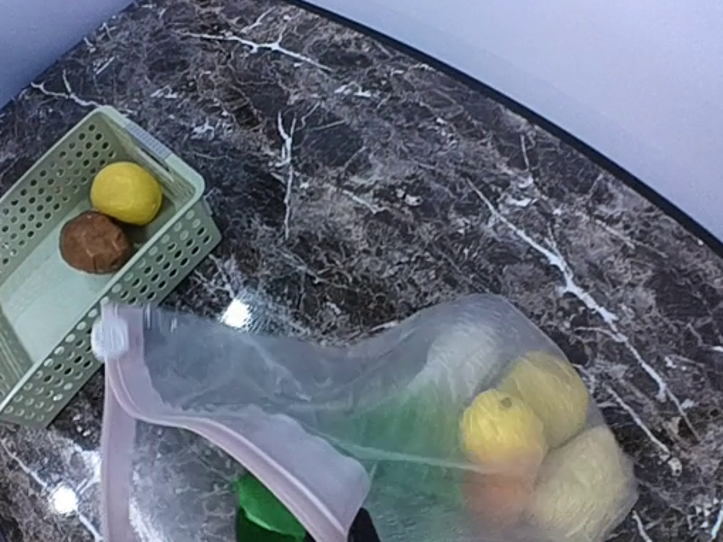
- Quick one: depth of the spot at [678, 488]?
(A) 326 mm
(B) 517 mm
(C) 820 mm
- A
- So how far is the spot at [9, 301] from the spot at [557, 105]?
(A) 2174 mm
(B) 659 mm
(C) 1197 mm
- B
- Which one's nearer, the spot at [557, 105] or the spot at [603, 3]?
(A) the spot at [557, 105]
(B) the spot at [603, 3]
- B
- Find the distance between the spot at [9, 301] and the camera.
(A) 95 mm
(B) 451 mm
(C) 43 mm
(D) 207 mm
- B
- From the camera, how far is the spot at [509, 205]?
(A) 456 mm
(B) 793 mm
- A
